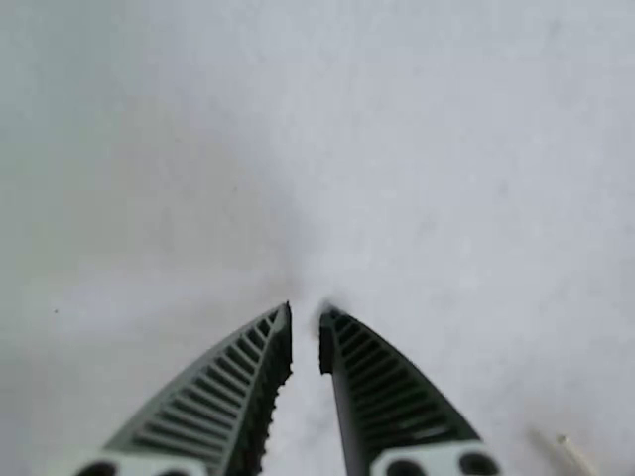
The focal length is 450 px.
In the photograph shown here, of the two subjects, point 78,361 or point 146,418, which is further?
point 78,361

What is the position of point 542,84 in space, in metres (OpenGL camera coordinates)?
(0.068, 0.047, -0.137)

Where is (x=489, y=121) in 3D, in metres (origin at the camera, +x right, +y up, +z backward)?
(0.052, 0.036, -0.137)

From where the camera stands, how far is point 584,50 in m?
0.14

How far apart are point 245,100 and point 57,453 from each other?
0.13 metres

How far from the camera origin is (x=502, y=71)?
0.446ft

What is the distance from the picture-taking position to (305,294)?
0.461ft

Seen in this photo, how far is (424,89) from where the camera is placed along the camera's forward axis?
136 millimetres

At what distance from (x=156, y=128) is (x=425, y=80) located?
8.2 cm

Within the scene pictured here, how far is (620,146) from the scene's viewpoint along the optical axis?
139mm

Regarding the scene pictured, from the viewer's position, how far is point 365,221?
139mm

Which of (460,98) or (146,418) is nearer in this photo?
(146,418)

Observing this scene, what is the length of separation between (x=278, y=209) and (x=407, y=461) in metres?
0.08

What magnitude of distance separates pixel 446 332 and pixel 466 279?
0.02 m

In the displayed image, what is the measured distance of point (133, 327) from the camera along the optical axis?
0.460 feet

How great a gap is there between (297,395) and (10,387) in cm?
9.0

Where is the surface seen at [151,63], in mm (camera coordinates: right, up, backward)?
(-49, 52, -133)

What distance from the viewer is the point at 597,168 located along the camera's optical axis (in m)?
0.14

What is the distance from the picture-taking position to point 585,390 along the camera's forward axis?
0.479ft

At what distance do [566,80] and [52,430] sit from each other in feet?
0.64
